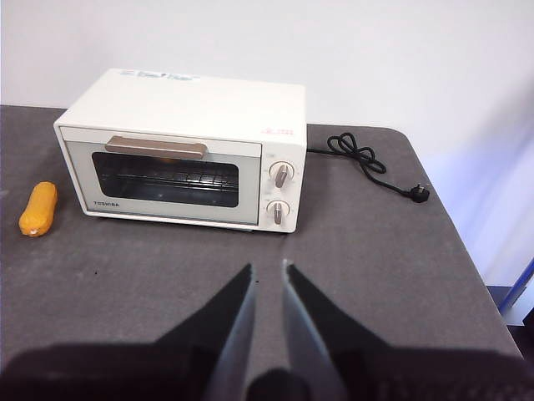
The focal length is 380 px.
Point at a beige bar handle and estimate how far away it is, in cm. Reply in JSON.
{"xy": [119, 145], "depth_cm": 52.6}
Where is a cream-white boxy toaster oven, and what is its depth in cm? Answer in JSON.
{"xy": [162, 146], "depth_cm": 53.0}
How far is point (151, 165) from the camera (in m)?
0.594
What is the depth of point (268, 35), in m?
0.870
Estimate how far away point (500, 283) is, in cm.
153.3
